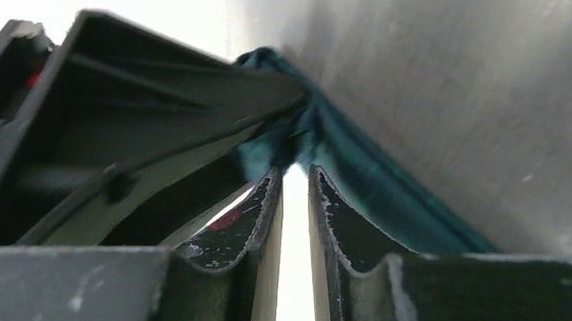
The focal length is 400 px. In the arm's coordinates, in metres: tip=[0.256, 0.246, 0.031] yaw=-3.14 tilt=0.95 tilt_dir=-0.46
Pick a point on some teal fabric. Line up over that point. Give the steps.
Teal fabric: pixel (318, 136)
Where the gripper would land: (325, 160)
Error right in the picture: about -0.004 m
Error up in the picture: about 0.010 m
Picture right, in the arm's axes = (cos(yaw), sin(yaw)) = (cos(-3.14), sin(-3.14)) = (-1.000, -0.002)
Picture up, in the arm's axes = (-sin(yaw), cos(yaw)) = (0.002, -1.000)
Move = error right * picture right + error up * picture up = -0.004 * (-1.000, -0.002) + 0.010 * (0.002, -1.000) = (0.004, -0.010) m
Target = tip + move = (0.256, 0.246) + (0.004, -0.010) = (0.260, 0.236) m
Length of the move = sqrt(0.004^2 + (-0.010)^2) = 0.011 m
Lined up to begin with (within 0.02 m)? 0.011 < 0.02, so yes
